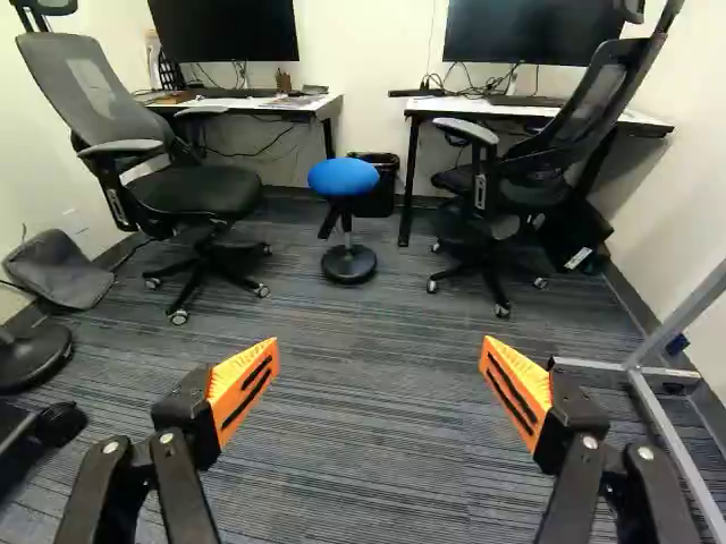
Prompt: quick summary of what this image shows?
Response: An office with two desks, monitors, two office chairs and a stool, seen past two orange-tipped gripper fingers.

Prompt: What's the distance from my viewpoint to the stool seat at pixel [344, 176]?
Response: About 1.11 m

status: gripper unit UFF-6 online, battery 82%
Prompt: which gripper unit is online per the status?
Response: UFF-6

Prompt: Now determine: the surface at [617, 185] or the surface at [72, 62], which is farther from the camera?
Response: The surface at [617, 185]

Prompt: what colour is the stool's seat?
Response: Blue

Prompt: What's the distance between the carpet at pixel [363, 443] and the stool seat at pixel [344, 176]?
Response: About 1.01 m

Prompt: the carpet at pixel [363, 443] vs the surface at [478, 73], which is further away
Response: The surface at [478, 73]

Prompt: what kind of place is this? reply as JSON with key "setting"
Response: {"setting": "office"}

